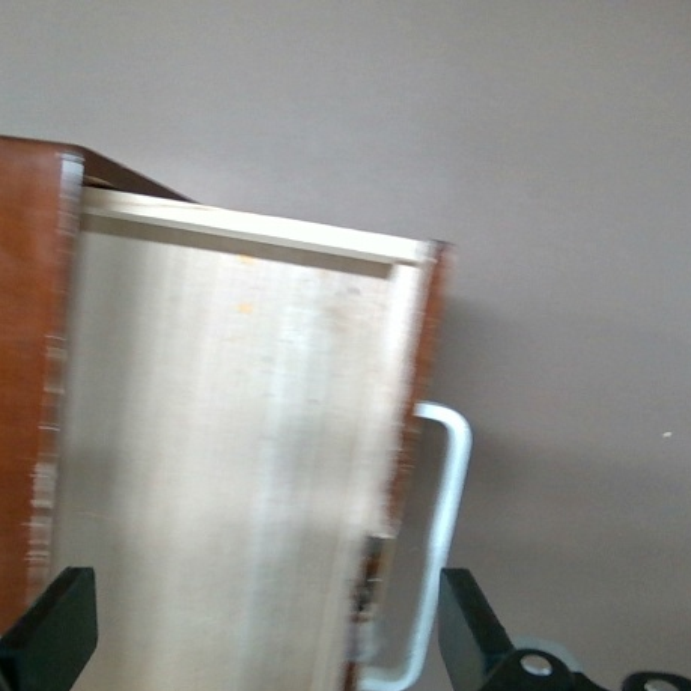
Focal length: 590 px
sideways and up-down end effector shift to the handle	5.2 centimeters to the right, 12.9 centimeters down.
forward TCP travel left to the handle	15.3 centimeters.
